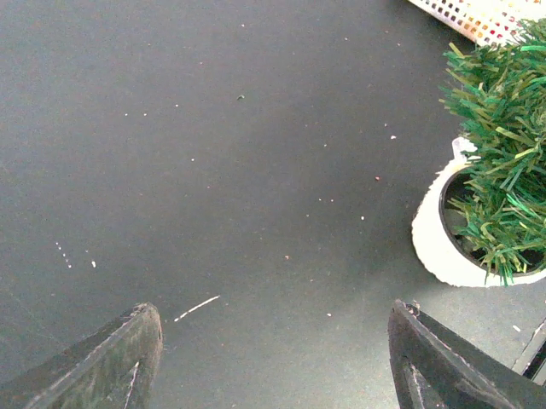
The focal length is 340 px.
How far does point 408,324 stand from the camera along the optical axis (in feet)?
0.263

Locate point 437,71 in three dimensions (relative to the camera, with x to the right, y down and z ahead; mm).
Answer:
(209, -174, 425)

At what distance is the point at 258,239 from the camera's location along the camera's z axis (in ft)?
1.039

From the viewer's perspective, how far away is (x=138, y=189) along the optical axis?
0.330 metres

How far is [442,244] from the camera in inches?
10.58

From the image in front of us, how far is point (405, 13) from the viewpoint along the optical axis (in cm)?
46.8

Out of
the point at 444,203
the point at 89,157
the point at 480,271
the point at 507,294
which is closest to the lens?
the point at 480,271

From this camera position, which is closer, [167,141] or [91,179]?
[91,179]

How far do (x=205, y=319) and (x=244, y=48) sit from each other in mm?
326

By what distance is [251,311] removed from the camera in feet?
0.951

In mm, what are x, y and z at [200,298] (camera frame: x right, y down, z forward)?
(-65, 80, 292)

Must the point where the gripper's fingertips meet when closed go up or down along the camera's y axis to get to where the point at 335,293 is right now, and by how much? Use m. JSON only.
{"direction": "down", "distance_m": 0.045}

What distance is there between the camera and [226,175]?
1.127 feet

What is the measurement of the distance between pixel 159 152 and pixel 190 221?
86 millimetres

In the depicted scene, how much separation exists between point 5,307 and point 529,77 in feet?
1.334

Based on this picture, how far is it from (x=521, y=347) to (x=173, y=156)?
37.3 cm

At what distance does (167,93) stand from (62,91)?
117mm

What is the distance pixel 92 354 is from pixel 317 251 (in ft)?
0.852

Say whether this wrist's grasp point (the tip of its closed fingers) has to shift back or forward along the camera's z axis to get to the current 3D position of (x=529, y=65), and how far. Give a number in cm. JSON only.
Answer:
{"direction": "forward", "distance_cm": 8.4}

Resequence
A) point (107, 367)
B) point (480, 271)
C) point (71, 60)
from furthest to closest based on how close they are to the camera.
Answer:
point (71, 60) > point (480, 271) > point (107, 367)

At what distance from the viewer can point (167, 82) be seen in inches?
15.29

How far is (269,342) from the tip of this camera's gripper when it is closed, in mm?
202

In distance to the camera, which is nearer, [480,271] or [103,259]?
[480,271]

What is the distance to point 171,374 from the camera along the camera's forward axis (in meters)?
0.266

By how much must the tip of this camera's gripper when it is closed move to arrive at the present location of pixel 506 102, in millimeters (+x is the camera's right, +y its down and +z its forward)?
(129, -92, 90)

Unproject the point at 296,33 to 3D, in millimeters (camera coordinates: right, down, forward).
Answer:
(29, -227, 436)

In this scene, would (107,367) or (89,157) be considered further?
(89,157)
